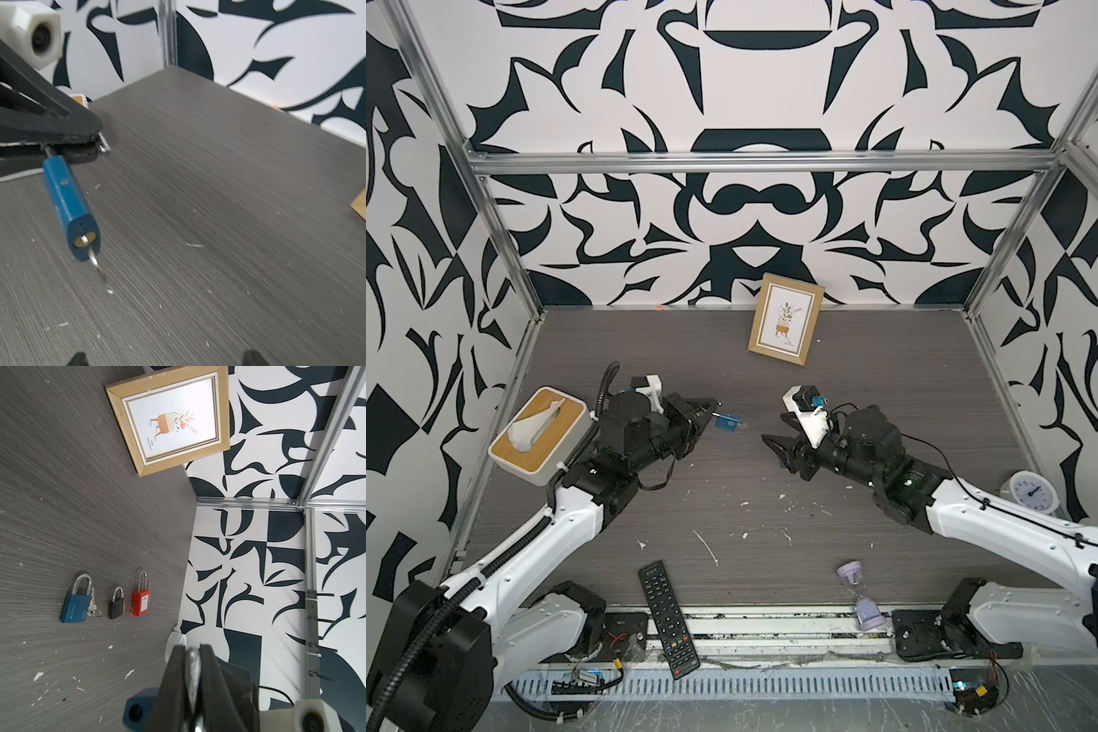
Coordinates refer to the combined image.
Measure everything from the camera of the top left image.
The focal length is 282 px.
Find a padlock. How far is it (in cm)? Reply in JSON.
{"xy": [69, 202], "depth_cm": 11.6}
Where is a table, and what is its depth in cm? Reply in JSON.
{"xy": [218, 210], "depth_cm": 39.7}
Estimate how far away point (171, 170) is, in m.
0.461
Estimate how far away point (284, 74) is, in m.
0.566
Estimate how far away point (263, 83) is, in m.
0.613
